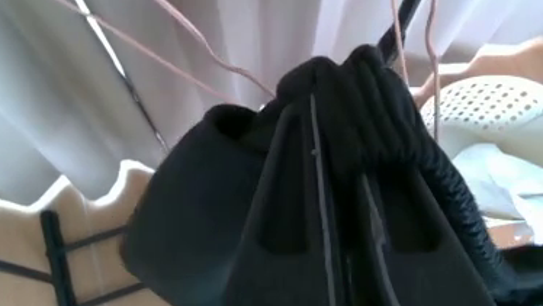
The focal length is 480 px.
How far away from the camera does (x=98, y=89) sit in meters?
0.97

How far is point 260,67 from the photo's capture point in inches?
46.78

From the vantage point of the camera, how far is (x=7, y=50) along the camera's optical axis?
0.81 meters

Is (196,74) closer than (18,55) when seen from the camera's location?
No

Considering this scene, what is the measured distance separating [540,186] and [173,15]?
89.4 cm

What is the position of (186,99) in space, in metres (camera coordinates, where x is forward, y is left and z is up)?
(1.161, 0.206, 0.133)

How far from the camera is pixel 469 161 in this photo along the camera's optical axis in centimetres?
138.7

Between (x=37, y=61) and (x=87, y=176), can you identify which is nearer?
(x=37, y=61)

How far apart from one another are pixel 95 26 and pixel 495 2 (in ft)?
3.33

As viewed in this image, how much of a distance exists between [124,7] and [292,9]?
35.8 cm

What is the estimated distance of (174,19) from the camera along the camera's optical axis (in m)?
0.89

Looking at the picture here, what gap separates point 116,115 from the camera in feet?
3.55

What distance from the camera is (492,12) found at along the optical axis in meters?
1.28

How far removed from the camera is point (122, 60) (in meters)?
0.88

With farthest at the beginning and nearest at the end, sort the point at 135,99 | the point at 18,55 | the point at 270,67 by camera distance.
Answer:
the point at 270,67 > the point at 135,99 > the point at 18,55

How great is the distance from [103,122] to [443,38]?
92.3 cm

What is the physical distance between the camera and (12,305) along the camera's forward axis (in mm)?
1311

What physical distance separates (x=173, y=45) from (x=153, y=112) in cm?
20.2

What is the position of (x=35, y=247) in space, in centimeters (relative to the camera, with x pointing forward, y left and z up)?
(135.7, 65.4, -26.0)

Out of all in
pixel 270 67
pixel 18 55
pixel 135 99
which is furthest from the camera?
pixel 270 67

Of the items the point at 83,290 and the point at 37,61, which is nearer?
the point at 37,61

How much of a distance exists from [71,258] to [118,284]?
5.98 inches

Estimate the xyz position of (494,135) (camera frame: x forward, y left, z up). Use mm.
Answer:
(1396, -674, 54)
